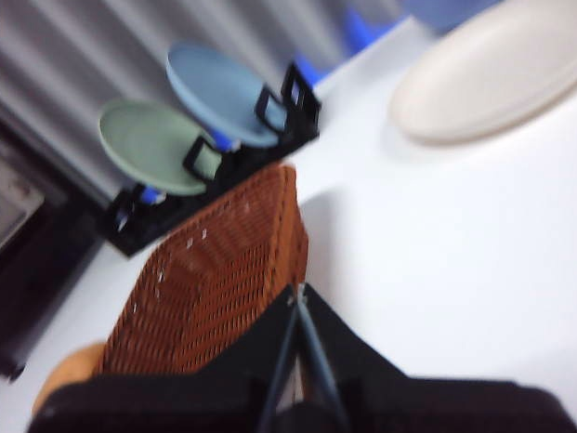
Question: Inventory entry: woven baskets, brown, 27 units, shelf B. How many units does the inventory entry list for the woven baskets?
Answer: 27 units

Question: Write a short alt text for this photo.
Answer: A robot gripper near a brown basket and some pastel plates on a white table.

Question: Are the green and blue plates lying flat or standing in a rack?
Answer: They are standing in a black rack.

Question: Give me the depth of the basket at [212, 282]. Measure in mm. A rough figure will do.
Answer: 452 mm

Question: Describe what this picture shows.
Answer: A tilted, slightly blurry view past a dark gripper shows a brown woven basket, a black rack holding a green plate and a blue plate, and a cream plate on a white surface.

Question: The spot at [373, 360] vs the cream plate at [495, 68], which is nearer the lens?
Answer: the spot at [373, 360]

